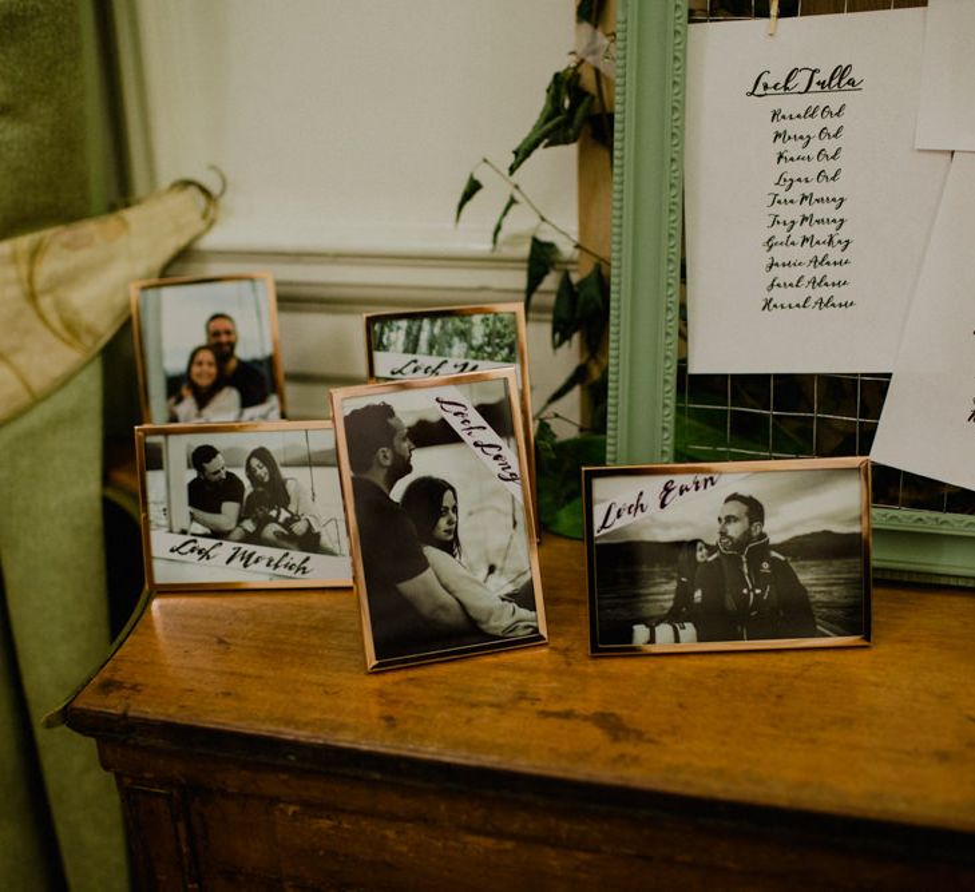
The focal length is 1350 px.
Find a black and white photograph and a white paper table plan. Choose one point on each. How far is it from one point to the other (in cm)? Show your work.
Black and white photograph: pixel (439, 516), depth ≈ 75.1 cm
White paper table plan: pixel (805, 191), depth ≈ 75.9 cm
Difference across the image ≈ 27.6 cm
Depth difference = 75.9 − 75.1 = 0.8 cm
Distance = √(difference across the image² + depth difference²) = √(27.6² + 0.8²) = 27.6 cm
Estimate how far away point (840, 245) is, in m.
0.76
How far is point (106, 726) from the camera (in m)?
0.72
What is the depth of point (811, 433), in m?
0.80
